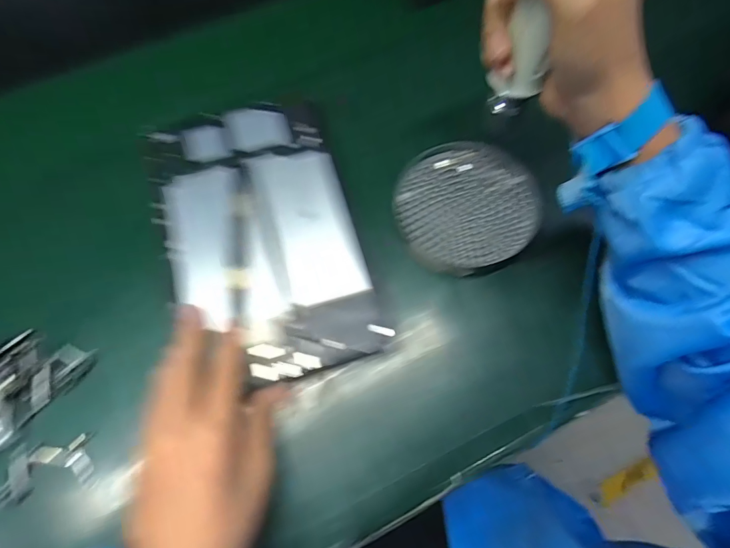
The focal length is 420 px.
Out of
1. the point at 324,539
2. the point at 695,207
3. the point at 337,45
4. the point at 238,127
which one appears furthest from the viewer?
the point at 337,45

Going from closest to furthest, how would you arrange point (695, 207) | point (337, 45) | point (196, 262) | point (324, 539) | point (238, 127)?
point (695, 207)
point (324, 539)
point (196, 262)
point (238, 127)
point (337, 45)

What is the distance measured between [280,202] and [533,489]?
396mm

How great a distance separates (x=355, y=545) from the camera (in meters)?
0.291

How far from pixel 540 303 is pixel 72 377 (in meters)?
0.373

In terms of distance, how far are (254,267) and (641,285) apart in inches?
10.92

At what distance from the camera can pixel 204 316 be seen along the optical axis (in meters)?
0.309

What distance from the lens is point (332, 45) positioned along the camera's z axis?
0.510 m

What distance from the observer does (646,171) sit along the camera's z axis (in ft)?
0.780

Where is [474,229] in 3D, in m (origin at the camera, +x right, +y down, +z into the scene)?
(0.092, -0.038, 0.351)

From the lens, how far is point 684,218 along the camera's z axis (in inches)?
9.44

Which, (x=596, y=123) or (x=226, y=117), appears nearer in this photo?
(x=596, y=123)

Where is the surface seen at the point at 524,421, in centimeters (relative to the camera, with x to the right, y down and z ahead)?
(12.3, 11.3, 32.2)

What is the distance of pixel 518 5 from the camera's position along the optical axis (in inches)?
9.10

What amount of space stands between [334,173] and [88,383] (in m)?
0.251

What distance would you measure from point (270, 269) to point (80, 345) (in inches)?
6.28

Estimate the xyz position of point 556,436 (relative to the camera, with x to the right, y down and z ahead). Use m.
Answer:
(0.442, 0.375, 0.966)

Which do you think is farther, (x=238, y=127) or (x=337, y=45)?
(x=337, y=45)

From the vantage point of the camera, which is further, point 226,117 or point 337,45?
point 337,45

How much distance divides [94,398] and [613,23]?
1.345 feet

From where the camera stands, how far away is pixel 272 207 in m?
0.342

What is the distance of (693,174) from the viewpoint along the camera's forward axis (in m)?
0.231

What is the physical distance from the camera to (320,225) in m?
0.336
